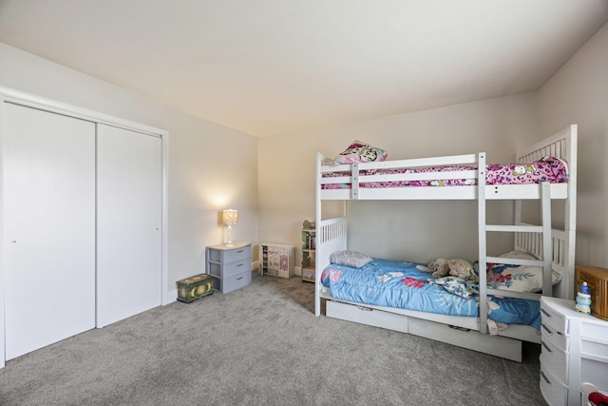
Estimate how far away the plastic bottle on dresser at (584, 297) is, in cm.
145.1
